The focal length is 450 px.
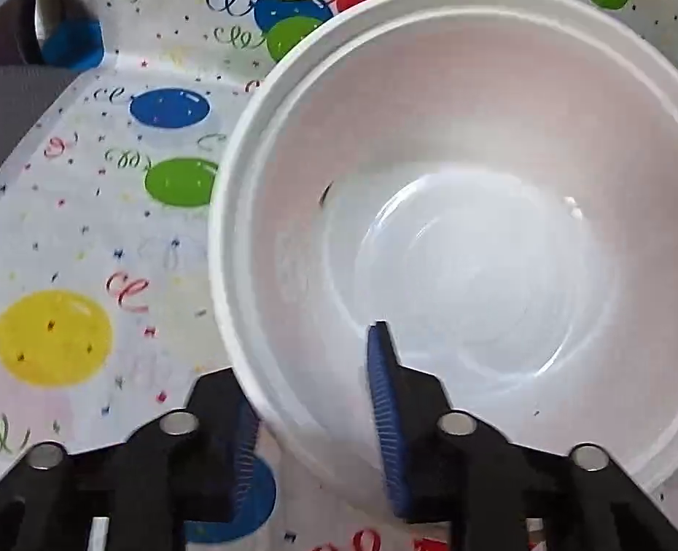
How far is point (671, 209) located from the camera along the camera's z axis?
0.378 feet

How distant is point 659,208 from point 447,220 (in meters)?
0.074

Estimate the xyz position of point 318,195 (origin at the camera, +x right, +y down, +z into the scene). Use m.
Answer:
(-0.006, -0.024, 0.134)

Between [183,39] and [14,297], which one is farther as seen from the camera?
[183,39]

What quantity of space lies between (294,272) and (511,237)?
0.242 feet

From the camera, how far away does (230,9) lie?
0.239 m

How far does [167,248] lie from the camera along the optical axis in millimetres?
185

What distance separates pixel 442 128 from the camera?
0.462 ft

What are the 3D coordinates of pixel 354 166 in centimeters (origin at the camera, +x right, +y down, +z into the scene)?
(0.5, -3.4, 13.9)

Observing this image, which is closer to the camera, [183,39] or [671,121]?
[671,121]

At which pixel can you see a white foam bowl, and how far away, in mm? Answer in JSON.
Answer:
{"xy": [487, 241], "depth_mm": 145}

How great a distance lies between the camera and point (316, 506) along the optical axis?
133 mm

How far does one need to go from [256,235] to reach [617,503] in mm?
100

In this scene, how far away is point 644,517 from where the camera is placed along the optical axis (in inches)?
2.13

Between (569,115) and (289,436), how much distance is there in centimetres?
12.8

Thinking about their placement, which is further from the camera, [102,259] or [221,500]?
[102,259]

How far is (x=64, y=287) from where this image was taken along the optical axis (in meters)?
0.164

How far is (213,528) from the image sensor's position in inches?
4.90
